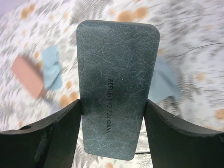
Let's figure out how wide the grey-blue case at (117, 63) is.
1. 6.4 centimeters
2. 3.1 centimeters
1.

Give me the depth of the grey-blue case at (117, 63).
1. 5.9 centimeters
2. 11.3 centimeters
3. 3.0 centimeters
2.

